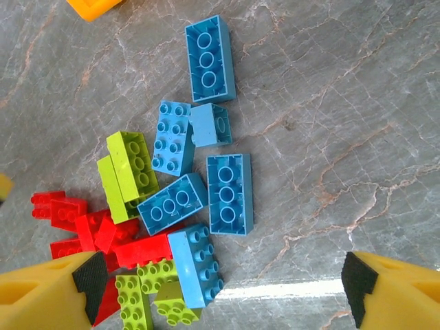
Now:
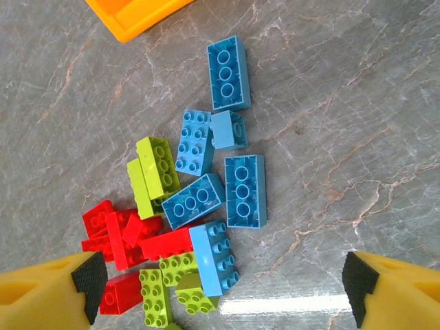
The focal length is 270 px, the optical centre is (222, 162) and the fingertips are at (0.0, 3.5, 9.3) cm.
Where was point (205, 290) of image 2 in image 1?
[187, 302]
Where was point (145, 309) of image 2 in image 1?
[123, 318]
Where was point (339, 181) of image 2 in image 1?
[333, 183]
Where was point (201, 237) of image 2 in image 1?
[181, 244]
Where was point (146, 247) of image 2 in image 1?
[121, 254]
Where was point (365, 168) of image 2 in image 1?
[362, 169]
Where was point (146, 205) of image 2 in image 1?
[120, 209]
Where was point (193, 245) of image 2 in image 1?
[173, 252]
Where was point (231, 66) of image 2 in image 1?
[213, 51]
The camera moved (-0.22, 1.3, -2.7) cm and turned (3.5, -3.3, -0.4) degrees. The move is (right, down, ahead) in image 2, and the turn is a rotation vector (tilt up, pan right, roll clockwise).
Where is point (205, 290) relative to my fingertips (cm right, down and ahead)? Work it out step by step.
In image 1: (187, 302)
Lens distortion: small
With the camera's turn undone = (187, 302) rotated by (-3.5, 3.3, 0.4) degrees = (201, 323)
Parallax in y = 323 - 290 = 33 px
Pixels from centre = 323 - 162 = 161 px
Depth = (focal length * move down - pixels from centre * move ahead) / parallax = (270 * 1.3 - 161 * (-2.7)) / 33 = (351 - (-434.7)) / 33 = 785.7 / 33 = 23.8 cm
Right of the camera = (x - centre x) * depth / focal length = (205 - 222) * 23.8 / 270 = -1.5 cm
Down from the camera = (y - centre y) * depth / focal length = (290 - 162) * 23.8 / 270 = 11.3 cm
From the fingertips = (right, down, depth) - fingertips = (-1.5, 11.3, 23.8) - (0.0, 3.5, 9.3) = (-1.5, 7.8, 14.5) cm
Between the fingers? no
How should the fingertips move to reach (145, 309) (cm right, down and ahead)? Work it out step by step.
In image 1: (123, 318)
Lens distortion: small
With the camera's turn undone = (123, 318) rotated by (-3.5, 3.3, 0.4) degrees = (136, 337)
Parallax in y = 337 - 309 = 28 px
Pixels from centre = 337 - 162 = 175 px
Depth = (focal length * move down - pixels from centre * move ahead) / parallax = (270 * 1.3 - 175 * (-2.7)) / 28 = (351 - (-472.5)) / 28 = 823.5 / 28 = 29.4 cm
Right of the camera ≈ -8.5 cm
Down from the camera ≈ 16.2 cm
From the fingertips = (right, down, depth) - fingertips = (-8.5, 16.2, 29.4) - (0.0, 3.5, 9.3) = (-8.5, 12.7, 20.1) cm
Between the fingers? no
